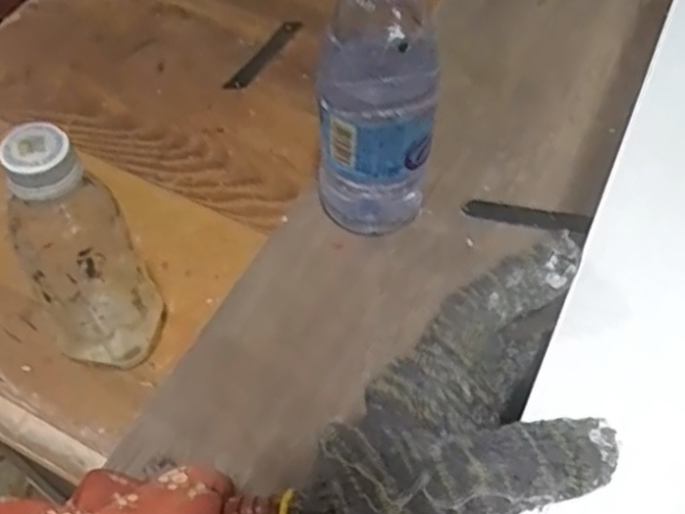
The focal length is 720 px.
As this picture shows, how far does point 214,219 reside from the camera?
0.484 meters

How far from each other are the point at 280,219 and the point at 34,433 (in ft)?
0.648

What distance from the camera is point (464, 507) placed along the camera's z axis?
0.234 metres

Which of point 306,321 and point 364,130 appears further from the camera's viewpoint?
point 306,321

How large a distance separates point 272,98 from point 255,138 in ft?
0.144

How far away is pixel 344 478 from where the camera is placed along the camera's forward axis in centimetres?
25.2

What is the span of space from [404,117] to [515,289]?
0.146 metres

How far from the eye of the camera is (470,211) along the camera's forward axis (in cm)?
49.0

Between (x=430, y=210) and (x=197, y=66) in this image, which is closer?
(x=430, y=210)

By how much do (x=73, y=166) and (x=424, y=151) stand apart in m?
0.201

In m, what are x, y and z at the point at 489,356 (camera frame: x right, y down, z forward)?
(0.060, 0.041, 0.293)

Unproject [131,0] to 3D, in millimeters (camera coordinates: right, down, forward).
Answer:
(-177, -215, 603)

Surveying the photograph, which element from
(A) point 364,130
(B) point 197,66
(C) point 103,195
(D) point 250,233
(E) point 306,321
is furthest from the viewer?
(B) point 197,66

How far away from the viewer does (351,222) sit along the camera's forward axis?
47.5 centimetres

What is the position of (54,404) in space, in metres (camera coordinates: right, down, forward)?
(-0.166, 0.085, 0.414)

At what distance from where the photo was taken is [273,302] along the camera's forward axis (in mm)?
444

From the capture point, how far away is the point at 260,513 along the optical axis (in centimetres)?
26.8

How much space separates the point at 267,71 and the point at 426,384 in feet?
1.201

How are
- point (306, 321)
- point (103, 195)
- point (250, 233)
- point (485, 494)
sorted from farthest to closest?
point (250, 233) > point (306, 321) > point (103, 195) > point (485, 494)

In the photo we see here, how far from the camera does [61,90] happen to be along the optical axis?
0.533 metres

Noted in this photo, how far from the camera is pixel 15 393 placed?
418 millimetres

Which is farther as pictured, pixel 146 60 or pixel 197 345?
pixel 146 60

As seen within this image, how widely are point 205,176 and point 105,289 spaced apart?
0.169 metres
